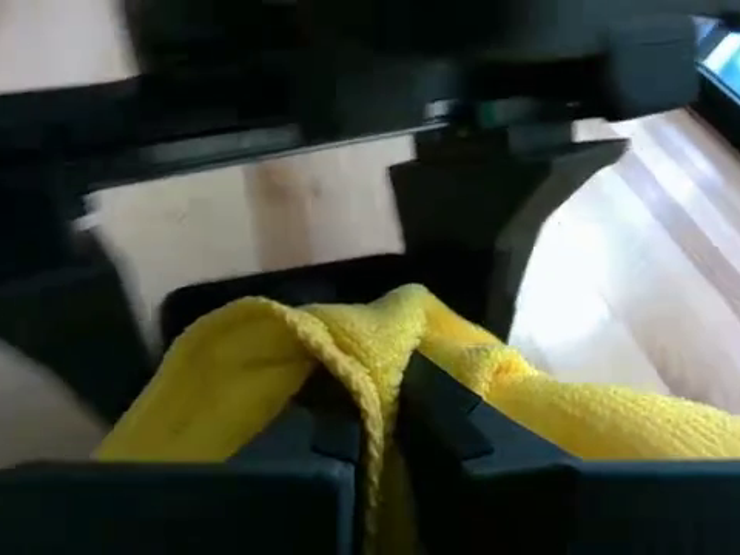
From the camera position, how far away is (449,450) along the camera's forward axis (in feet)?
0.20

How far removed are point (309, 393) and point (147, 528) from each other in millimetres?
42

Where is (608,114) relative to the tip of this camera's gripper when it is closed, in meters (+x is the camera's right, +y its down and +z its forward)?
(0.051, -0.055, 0.007)

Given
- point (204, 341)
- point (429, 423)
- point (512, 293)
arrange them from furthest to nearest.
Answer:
point (512, 293) → point (204, 341) → point (429, 423)

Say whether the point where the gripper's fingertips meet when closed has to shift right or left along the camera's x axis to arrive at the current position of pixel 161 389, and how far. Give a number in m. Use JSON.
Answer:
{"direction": "left", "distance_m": 0.041}

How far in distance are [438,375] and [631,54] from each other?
0.08 m

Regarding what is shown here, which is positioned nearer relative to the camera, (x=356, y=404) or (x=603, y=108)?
(x=356, y=404)

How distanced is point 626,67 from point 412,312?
2.78 inches

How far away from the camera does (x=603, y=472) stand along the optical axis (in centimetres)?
3.7

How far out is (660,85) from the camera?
114 mm

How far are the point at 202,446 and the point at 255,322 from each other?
0.074 feet

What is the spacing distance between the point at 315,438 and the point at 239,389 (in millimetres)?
29

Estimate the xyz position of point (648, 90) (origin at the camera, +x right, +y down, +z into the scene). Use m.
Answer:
(0.061, -0.041, 0.113)

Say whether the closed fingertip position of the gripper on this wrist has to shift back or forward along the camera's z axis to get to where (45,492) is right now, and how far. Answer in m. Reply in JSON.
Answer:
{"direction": "back", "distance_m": 0.075}

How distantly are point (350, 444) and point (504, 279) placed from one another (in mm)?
98

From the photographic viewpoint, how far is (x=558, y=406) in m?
0.09

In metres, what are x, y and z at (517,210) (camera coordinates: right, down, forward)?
(0.038, -0.018, 0.135)

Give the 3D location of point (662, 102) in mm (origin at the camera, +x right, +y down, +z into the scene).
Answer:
(64, -39, 115)

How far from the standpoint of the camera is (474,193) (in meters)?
0.14

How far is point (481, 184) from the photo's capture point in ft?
0.46

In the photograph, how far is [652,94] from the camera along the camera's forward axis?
11.4 cm

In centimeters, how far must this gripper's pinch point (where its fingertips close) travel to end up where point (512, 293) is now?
6.0

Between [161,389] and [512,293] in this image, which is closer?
[161,389]

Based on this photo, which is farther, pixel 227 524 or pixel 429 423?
pixel 429 423

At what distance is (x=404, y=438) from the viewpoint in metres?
0.08

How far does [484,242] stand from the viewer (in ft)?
0.48

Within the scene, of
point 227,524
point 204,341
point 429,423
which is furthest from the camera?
point 204,341
